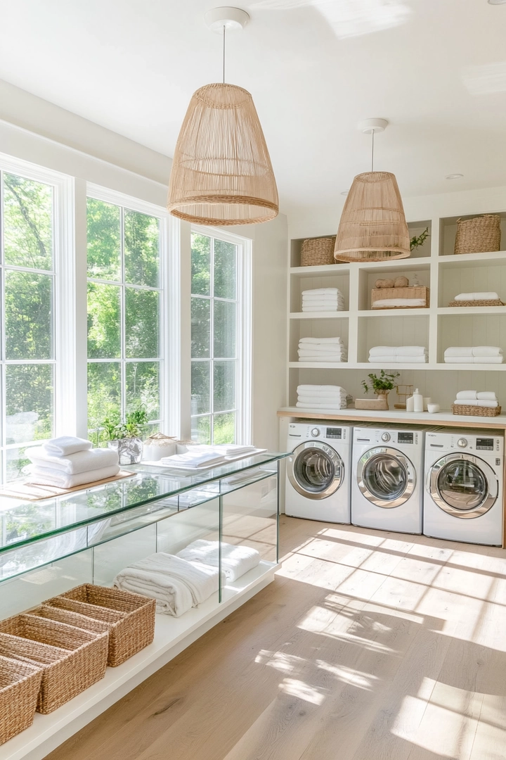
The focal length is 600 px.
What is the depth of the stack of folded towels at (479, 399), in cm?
440.2
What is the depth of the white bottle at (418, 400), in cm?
466.8
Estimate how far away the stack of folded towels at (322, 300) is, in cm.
503.5
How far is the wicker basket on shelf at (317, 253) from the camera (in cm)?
505.1
